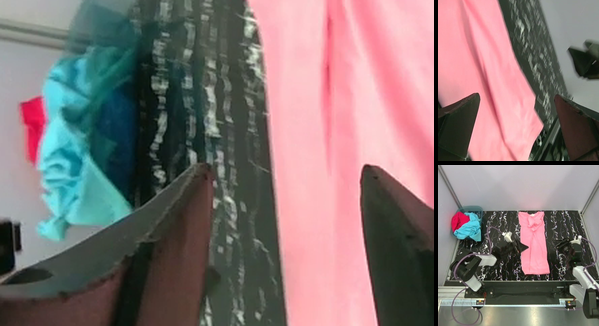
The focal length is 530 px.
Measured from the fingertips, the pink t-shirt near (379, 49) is 20.3 centimetres away.
